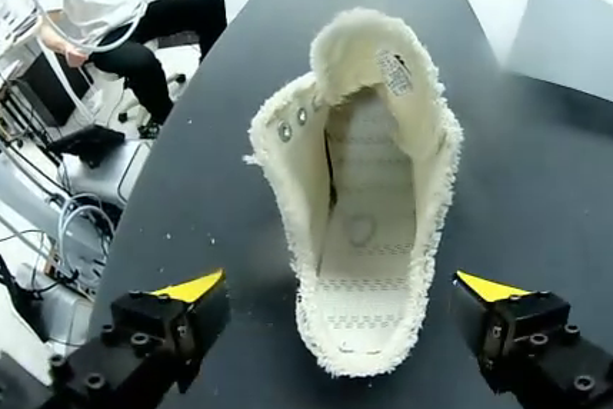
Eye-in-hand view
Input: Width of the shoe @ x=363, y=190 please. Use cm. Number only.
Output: 8.9
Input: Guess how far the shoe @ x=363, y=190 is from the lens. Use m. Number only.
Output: 0.221
